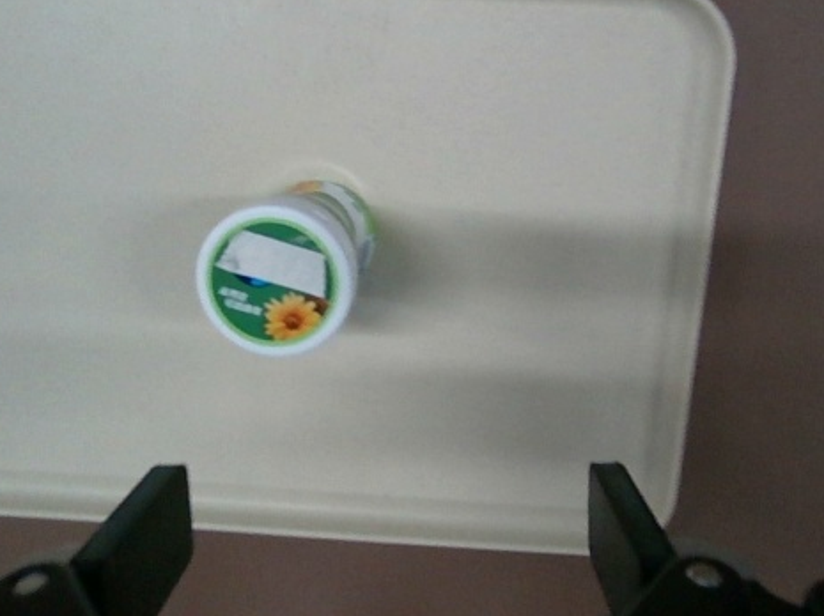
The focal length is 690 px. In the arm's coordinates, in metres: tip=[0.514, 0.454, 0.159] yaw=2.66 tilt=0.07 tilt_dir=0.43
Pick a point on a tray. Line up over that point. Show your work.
Tray: at (569, 163)
Going straight down, the gripper lands at: (430, 284)
Offset right in the image ≈ 0.063 m
Offset up in the image ≈ 0.056 m
Image right, in the arm's axes = (cos(yaw), sin(yaw)) = (cos(2.66), sin(2.66)) = (-0.886, 0.463)
Image up, in the arm's axes = (-sin(yaw), cos(yaw)) = (-0.463, -0.886)
Move = offset right * image right + offset up * image up = 0.063 * (-0.886, 0.463) + 0.056 * (-0.463, -0.886) = (-0.082, -0.020) m
New position = tip + move = (0.514, 0.454) + (-0.082, -0.020) = (0.432, 0.434) m
Length of the move = sqrt((-0.082)^2 + (-0.020)^2) = 0.084 m
Lined up before the move (within 0.02 m)? 0.084 >= 0.02, so no
